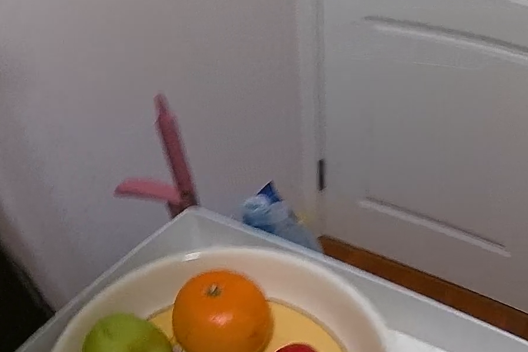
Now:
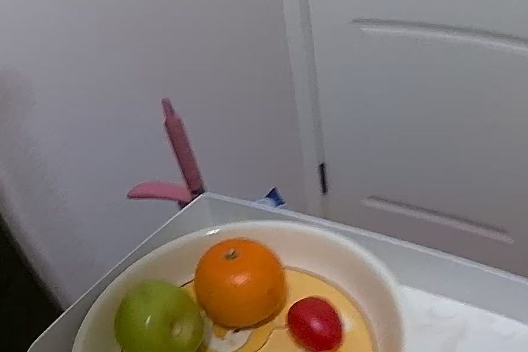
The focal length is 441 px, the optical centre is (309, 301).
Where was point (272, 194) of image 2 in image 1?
[267, 189]
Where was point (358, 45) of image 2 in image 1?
[368, 43]
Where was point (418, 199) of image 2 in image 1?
[417, 204]
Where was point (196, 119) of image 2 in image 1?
[196, 109]
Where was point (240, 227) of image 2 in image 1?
[226, 254]
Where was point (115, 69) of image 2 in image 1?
[114, 53]
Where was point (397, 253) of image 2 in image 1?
[393, 297]
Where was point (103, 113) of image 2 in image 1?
[98, 99]
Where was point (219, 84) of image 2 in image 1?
[222, 74]
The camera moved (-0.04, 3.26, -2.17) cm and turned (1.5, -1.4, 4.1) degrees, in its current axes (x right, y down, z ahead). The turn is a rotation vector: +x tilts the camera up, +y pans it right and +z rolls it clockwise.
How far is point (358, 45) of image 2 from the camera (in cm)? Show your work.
Same point in image 1: (368, 43)
Lens distortion: too large to triangulate
Estimated depth ≈ 102.0 cm
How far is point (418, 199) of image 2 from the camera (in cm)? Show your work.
Same point in image 1: (417, 204)
Lens distortion: small
Corrected for the turn = (417, 204) rotated by (-1.5, 1.4, -4.1) degrees = (421, 208)
Shift in y = 208 − 199 = 9 px, too small to triangulate
Estimated depth ≈ 127.4 cm
